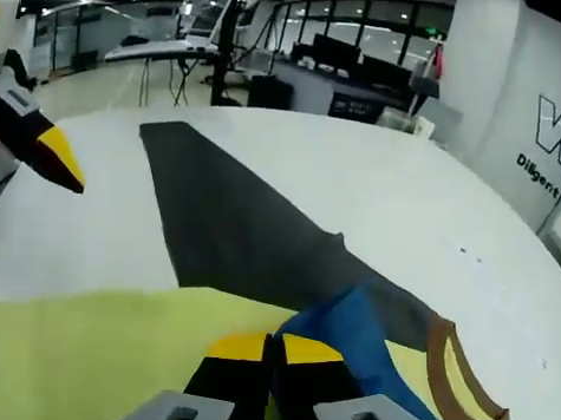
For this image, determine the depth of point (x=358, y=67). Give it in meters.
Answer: 2.460 m
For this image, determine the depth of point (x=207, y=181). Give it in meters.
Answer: 0.266 m
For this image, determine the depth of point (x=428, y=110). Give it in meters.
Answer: 1.879 m
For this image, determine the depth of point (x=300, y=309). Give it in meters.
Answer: 0.166 m
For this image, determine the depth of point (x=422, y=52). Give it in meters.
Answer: 2.576 m
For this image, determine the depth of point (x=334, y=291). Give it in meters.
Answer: 0.184 m
